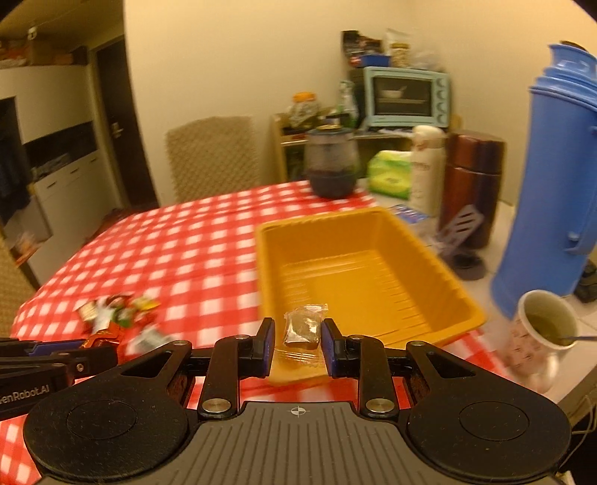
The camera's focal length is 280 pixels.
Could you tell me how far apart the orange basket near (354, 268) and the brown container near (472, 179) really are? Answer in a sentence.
The orange basket and the brown container sit about 247mm from each other.
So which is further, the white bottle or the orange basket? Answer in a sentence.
In terms of distance to the camera, between the white bottle and the orange basket the larger belongs to the white bottle.
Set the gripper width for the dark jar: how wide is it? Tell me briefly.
The estimated width of the dark jar is 126mm.
